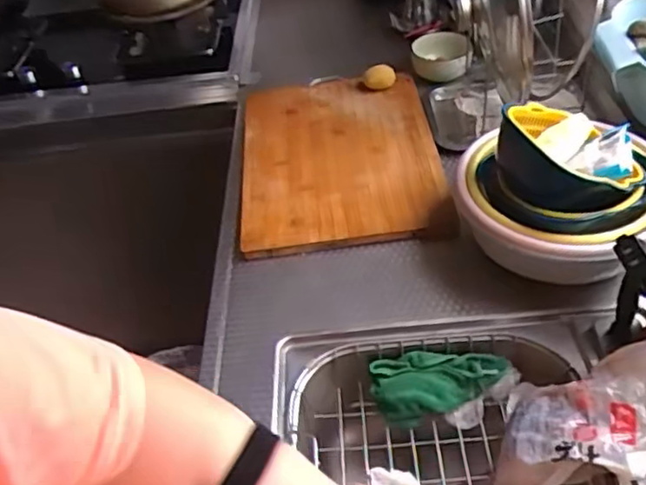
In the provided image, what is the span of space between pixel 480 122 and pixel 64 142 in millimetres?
856

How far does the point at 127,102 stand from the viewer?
125.5 centimetres

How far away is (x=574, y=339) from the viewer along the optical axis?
2.372 feet

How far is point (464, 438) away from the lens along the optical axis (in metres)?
0.704

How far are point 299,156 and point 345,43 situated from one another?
54.4 cm

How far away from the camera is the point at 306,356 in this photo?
2.431 ft

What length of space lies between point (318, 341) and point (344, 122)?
43.3cm

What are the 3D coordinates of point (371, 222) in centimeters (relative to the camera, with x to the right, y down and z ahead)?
(6.6, -2.7, 85.8)

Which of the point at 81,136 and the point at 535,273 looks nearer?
the point at 535,273

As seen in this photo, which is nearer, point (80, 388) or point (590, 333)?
point (80, 388)

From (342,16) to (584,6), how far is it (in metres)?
0.642

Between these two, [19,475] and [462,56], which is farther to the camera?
[462,56]

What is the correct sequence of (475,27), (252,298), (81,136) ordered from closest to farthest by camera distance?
(252,298)
(475,27)
(81,136)

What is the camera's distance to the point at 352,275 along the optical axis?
2.772 ft

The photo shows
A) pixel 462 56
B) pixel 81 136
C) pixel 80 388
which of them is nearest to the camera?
pixel 80 388

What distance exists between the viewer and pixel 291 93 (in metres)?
1.156

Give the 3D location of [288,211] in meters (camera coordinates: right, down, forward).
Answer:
(-0.049, -0.044, 0.901)

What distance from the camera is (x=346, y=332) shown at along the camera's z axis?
2.469 ft

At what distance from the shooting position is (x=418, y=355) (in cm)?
73.9

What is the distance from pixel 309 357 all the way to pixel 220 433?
0.357 m

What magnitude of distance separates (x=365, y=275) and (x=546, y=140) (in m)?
0.285

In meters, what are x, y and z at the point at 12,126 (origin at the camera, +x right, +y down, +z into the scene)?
(-0.629, -0.235, 1.276)

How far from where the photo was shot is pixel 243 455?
38.1 centimetres
